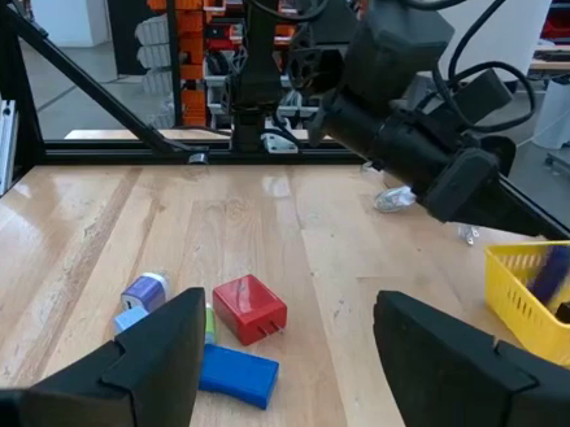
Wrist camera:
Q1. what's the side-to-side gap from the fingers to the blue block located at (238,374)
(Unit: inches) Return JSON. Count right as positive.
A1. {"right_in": -0.7}

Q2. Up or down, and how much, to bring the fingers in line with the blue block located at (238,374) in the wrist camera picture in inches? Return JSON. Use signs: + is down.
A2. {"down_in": 6.2}

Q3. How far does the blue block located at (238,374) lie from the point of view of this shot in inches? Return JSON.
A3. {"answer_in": 12.6}

